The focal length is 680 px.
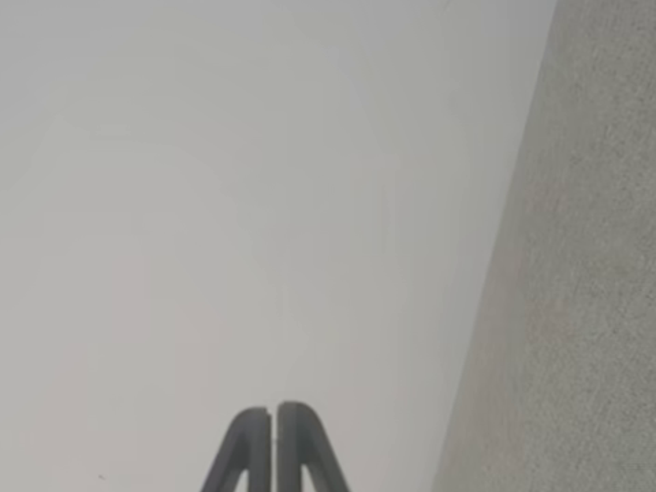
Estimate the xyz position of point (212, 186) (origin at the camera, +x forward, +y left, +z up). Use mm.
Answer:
(490, 84, 43)

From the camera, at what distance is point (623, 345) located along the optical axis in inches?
9.86

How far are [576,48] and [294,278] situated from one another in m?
0.269

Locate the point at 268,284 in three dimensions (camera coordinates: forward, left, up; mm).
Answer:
(524, 46, -31)

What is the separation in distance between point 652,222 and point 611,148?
4.5cm

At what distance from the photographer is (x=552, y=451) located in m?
0.300

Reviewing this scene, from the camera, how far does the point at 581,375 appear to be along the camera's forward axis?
280 mm

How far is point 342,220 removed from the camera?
515 mm

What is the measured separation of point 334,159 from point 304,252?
0.244ft

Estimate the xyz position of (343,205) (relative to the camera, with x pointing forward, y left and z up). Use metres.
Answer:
(0.511, -0.012, 0.029)

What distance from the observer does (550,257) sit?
0.326 metres

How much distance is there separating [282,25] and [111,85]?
0.398ft

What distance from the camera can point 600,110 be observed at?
0.290 meters

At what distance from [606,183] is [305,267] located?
281 millimetres

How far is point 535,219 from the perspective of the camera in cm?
35.1

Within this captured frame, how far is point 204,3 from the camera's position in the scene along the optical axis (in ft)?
1.474

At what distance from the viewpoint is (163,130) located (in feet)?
1.541

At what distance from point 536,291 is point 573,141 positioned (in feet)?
0.240
